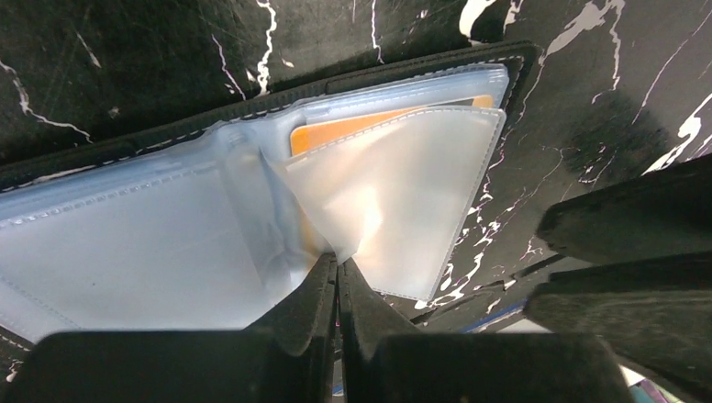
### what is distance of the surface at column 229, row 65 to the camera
about 3.2 inches

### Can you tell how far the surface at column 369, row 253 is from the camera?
about 5.7 inches

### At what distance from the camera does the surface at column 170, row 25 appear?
about 2.8 inches

